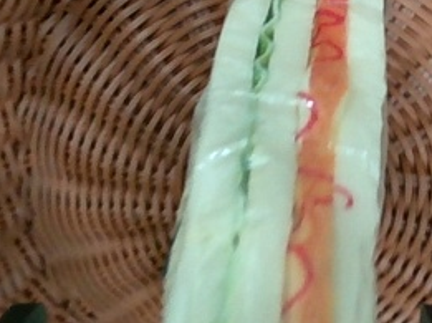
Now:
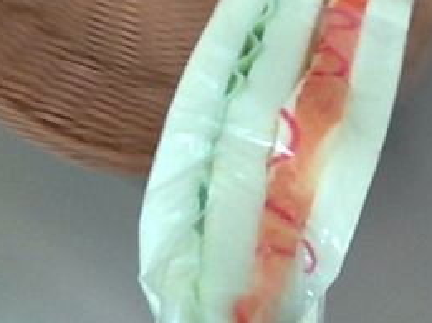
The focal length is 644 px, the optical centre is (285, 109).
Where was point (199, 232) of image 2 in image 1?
moved
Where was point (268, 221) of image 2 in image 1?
moved
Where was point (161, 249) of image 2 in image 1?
moved
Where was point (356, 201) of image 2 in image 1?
moved
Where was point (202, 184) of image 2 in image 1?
moved
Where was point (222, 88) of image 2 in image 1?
moved
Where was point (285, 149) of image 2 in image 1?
moved
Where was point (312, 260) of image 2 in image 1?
moved
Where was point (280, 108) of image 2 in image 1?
moved
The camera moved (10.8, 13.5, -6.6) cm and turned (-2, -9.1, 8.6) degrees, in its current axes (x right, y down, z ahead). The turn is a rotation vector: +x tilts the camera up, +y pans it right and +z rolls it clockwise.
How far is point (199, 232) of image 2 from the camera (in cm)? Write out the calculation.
Same point in image 1: it moved, so can't triangulate
Depth by eye ≈ 13.2 cm
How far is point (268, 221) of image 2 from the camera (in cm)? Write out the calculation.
Same point in image 1: it moved, so can't triangulate
Depth by eye ≈ 13.3 cm
